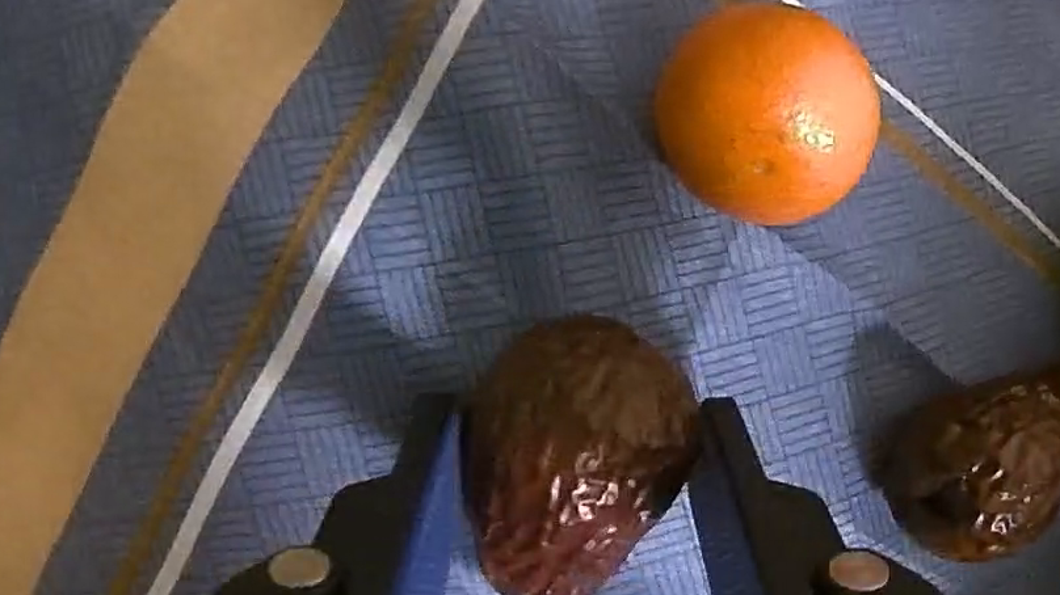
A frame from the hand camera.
Before I pick it up, is the dark brown wrinkled avocado located at x=580, y=420 wider than 1.5 cm? (Y/N) Answer: Y.
From the camera, how far is the dark brown wrinkled avocado located at x=580, y=420? Report lengths in cm. Digits only. Answer: 10.5
